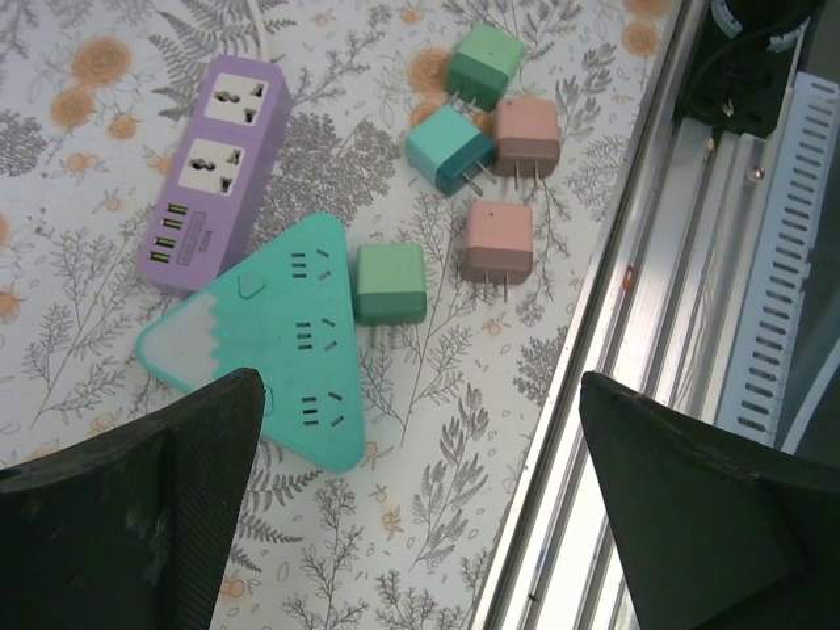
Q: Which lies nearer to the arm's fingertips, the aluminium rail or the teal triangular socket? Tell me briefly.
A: closer: the teal triangular socket
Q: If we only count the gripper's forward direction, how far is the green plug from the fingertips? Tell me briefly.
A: 13.0 cm.
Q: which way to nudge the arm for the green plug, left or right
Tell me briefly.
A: Confirmed: left.
